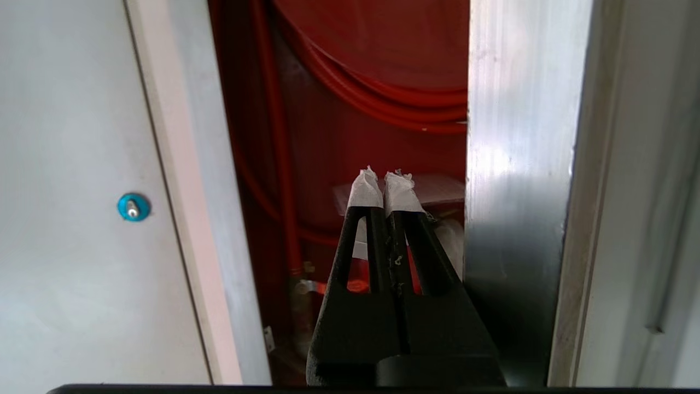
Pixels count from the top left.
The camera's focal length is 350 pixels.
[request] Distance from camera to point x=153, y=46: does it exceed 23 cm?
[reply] yes
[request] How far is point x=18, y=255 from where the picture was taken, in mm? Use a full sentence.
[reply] Looking through the camera, point x=18, y=255 is about 578 mm away.
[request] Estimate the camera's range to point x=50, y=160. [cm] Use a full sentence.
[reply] The camera sees point x=50, y=160 at a depth of 55 cm.
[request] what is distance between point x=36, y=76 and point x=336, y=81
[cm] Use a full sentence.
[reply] The estimated distance from point x=336, y=81 to point x=36, y=76 is 44 cm.
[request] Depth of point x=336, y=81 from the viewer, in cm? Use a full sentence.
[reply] The range from the camera to point x=336, y=81 is 47 cm.
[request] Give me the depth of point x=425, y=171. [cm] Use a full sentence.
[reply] In camera coordinates, point x=425, y=171 has a depth of 59 cm.
